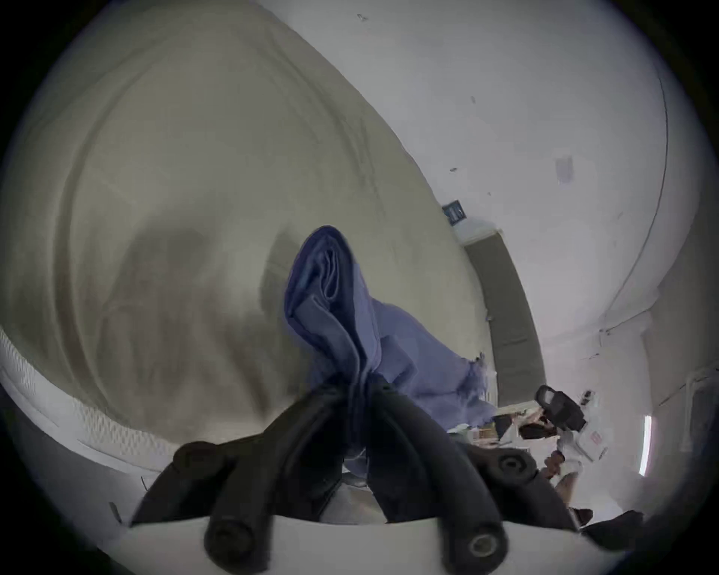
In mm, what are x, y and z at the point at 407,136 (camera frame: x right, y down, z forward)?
(248, -797, 911)

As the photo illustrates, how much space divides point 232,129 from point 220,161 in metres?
0.046

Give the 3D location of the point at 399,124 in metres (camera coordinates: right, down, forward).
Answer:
(0.200, -0.832, 0.860)

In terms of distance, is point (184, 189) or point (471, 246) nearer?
point (184, 189)

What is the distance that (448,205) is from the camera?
126.3 cm

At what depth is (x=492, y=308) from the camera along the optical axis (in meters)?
1.089

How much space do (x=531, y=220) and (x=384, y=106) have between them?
4.372 ft

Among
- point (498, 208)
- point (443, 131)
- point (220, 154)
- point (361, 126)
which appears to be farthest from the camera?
point (498, 208)

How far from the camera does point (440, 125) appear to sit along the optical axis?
0.836 meters

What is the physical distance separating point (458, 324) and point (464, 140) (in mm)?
1008

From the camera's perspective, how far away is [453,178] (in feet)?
3.579

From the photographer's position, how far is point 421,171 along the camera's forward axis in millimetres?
1081

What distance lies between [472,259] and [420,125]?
927 millimetres

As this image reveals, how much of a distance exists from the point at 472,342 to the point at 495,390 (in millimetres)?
437

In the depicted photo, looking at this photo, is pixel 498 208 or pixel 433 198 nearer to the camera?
pixel 433 198

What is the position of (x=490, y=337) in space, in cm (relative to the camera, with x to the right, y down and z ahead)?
(72.3, 26.9, 101.3)

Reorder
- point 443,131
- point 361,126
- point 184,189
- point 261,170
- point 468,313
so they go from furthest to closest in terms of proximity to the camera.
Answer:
point 443,131
point 468,313
point 361,126
point 261,170
point 184,189

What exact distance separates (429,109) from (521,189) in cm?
81.4

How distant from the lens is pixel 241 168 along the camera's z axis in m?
0.132

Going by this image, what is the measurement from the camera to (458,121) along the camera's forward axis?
794 millimetres

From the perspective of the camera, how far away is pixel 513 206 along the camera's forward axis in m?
1.172

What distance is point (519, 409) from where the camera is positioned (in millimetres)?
741

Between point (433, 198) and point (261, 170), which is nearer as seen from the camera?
point (261, 170)
